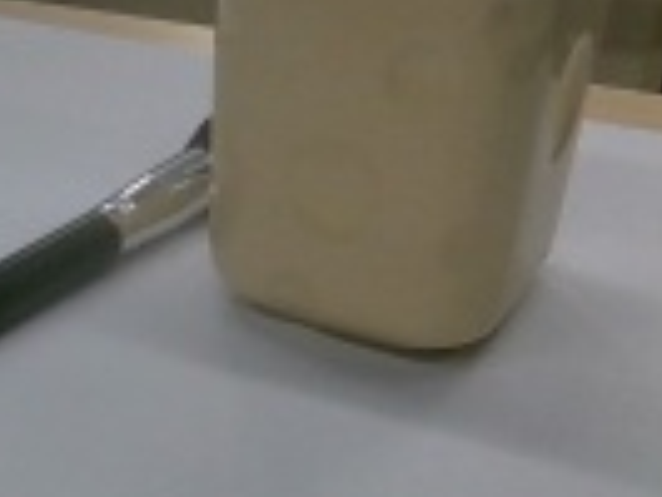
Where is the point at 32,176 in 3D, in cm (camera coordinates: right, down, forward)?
(-10.7, -2.7, 38.7)

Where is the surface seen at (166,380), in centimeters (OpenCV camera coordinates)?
(-4.2, 3.4, 28.1)

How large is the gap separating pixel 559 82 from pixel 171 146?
176 mm

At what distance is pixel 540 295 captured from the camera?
33.4 cm

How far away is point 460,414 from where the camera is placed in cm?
28.0

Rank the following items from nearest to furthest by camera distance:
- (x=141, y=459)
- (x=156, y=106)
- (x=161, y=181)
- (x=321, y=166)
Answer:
(x=141, y=459) → (x=321, y=166) → (x=161, y=181) → (x=156, y=106)

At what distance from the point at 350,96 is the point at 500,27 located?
0.035 m

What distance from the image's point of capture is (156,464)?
25.1 cm

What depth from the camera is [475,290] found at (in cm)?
28.7

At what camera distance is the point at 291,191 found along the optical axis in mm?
286

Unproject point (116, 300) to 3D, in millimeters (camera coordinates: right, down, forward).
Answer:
(-62, 15, 314)

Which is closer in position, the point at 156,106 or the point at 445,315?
the point at 445,315

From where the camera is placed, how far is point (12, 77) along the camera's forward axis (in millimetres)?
478

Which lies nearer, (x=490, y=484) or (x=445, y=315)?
(x=490, y=484)

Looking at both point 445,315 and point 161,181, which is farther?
point 161,181

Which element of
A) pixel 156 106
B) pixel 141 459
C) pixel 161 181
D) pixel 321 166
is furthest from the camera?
pixel 156 106

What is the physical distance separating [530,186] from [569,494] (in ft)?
0.245

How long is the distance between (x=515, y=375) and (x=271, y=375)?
6.2 cm

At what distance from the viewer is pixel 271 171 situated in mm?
286

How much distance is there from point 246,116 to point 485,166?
59mm

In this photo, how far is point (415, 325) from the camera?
11.39 inches

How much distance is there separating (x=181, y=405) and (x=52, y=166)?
0.156 metres

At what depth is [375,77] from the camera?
10.40 inches
